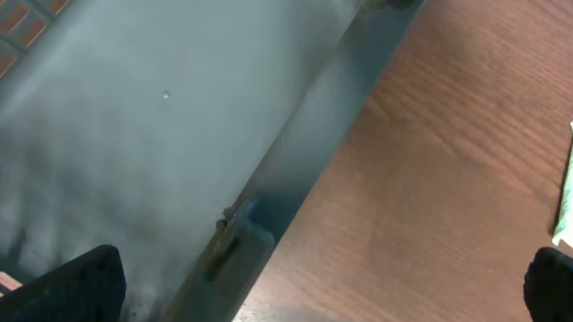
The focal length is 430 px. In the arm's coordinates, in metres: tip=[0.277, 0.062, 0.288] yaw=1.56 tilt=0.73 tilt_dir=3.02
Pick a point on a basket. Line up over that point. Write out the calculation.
Basket: at (88, 143)
Spot straight below the gripper: (285, 245)
Offset right in the picture ≈ -0.184 m
Offset up in the picture ≈ 0.087 m
Picture right, in the arm's axes = (cos(yaw), sin(yaw)) = (cos(1.56), sin(1.56)) = (0.011, 1.000)
Picture up, in the arm's axes = (-sin(yaw), cos(yaw)) = (-1.000, 0.011)
Move = offset right · picture right + offset up · picture up = -0.184 · (0.011, 1.000) + 0.087 · (-1.000, 0.011) = (-0.089, -0.183) m
New position = tip + move = (0.277, 0.062) + (-0.089, -0.183) = (0.188, -0.121) m
Distance to move = √((-0.089)² + (-0.183)²) = 0.203 m
Lined up to begin with (within 0.02 m)? 0.203 ≥ 0.02, so no
